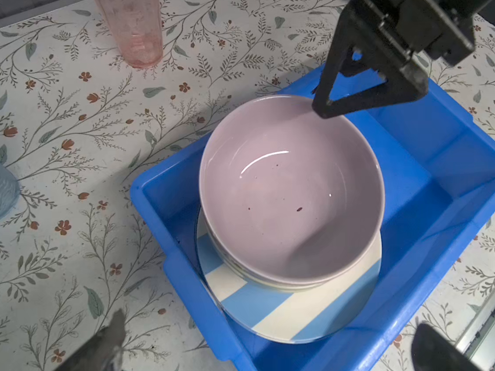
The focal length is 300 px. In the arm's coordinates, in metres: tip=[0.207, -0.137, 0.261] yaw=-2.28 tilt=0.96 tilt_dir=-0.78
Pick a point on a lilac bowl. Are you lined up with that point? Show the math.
Lilac bowl: at (290, 178)
Going straight down, the gripper lands at: (241, 342)
Offset right in the picture ≈ 0.046 m
Offset up in the picture ≈ 0.135 m
Picture right, in the arm's axes = (cos(yaw), sin(yaw)) = (cos(-2.28), sin(-2.28)) = (-0.651, -0.759)
Picture up, in the arm's axes = (-sin(yaw), cos(yaw)) = (0.759, -0.651)
Move = offset right × picture right + offset up × picture up = 0.046 × (-0.651, -0.759) + 0.135 × (0.759, -0.651) = (0.073, -0.123) m
New position = tip + move = (0.207, -0.137) + (0.073, -0.123) = (0.280, -0.260) m
Length of the move = √(0.073² + (-0.123)²) = 0.143 m
Lined up (within 0.02 m)? 0.143 ≥ 0.02, so no
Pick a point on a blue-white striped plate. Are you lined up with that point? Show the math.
Blue-white striped plate: at (302, 316)
Going straight down, the gripper lands at: (241, 342)
Offset right in the picture ≈ 0.060 m
Offset up in the picture ≈ 0.020 m
Picture right, in the arm's axes = (cos(yaw), sin(yaw)) = (cos(-2.28), sin(-2.28)) = (-0.651, -0.759)
Picture up, in the arm's axes = (-sin(yaw), cos(yaw)) = (0.759, -0.651)
Move = offset right × picture right + offset up × picture up = 0.060 × (-0.651, -0.759) + 0.020 × (0.759, -0.651) = (-0.024, -0.059) m
New position = tip + move = (0.207, -0.137) + (-0.024, -0.059) = (0.183, -0.196) m
Length of the move = √((-0.024)² + (-0.059)²) = 0.064 m
Lined up (within 0.02 m)? 0.064 ≥ 0.02, so no
